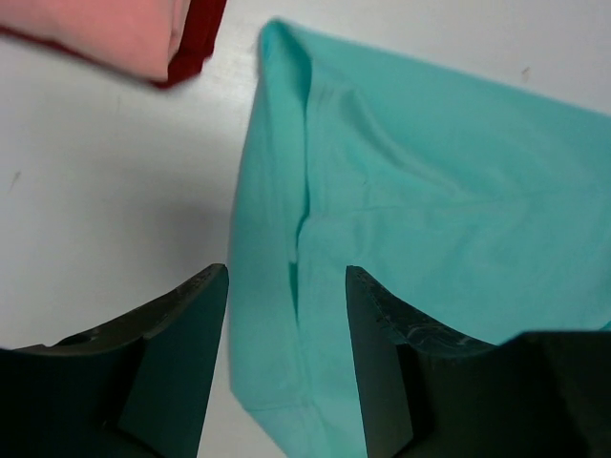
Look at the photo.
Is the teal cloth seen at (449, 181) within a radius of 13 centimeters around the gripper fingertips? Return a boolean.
false
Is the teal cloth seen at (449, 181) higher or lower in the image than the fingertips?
higher
